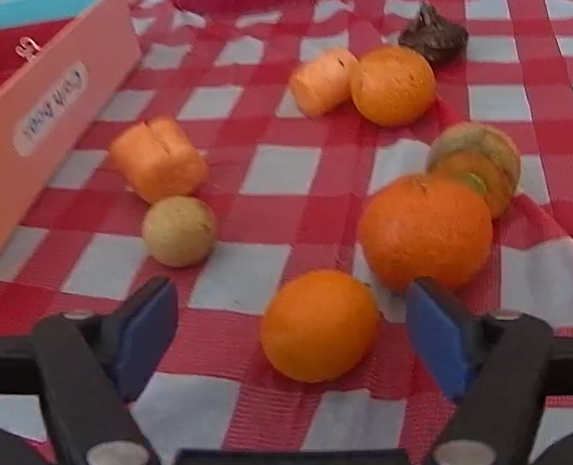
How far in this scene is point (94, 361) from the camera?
8.2 cm

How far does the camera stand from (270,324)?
16.5 cm

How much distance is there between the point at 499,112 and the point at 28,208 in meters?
0.23

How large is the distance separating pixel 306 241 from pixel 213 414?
7.7 cm

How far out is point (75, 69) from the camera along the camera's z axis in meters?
0.29

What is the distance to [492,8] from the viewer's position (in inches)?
13.89

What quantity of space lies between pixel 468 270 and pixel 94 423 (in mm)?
134

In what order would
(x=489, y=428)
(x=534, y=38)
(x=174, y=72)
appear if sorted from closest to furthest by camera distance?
(x=489, y=428) < (x=534, y=38) < (x=174, y=72)

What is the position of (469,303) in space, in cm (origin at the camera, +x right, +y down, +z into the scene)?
(5.8, 2.4, 18.0)

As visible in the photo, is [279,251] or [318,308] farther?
[279,251]

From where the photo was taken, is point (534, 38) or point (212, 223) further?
point (534, 38)

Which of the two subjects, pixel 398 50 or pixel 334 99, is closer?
pixel 398 50

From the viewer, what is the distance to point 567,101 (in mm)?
259

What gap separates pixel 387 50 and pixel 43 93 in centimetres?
16.6

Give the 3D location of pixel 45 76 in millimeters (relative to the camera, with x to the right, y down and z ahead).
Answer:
(-119, -74, 264)

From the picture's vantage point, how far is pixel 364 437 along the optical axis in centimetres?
15.2

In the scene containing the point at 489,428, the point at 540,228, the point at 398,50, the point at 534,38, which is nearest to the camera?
the point at 489,428

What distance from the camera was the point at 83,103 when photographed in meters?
0.30

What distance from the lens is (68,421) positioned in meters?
0.07

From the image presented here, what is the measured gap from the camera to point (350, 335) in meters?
0.16

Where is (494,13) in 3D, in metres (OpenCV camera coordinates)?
(0.136, -0.140, 0.347)

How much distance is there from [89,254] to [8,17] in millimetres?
244

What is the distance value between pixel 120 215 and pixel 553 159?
0.19m
